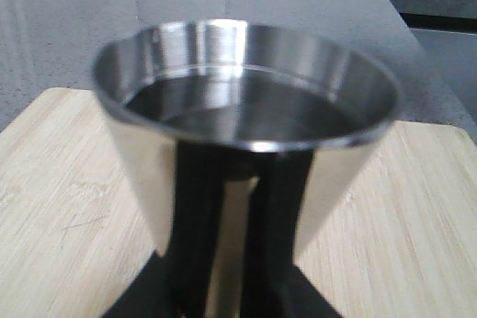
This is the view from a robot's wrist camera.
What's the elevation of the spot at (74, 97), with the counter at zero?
About 1.8 cm.
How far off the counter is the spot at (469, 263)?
About 2.1 cm.
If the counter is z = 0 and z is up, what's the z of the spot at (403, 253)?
About 2.0 cm.
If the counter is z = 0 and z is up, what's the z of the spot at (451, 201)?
About 2.1 cm.
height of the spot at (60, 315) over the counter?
About 1.8 cm.
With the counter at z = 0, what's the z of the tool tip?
About 7.2 cm.
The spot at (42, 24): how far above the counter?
About 0.0 cm.
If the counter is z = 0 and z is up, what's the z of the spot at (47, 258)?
About 1.9 cm.
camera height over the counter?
About 16.2 cm.
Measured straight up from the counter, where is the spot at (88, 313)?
About 1.8 cm.
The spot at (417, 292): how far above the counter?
About 2.0 cm.
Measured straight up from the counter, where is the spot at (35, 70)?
About 0.0 cm.
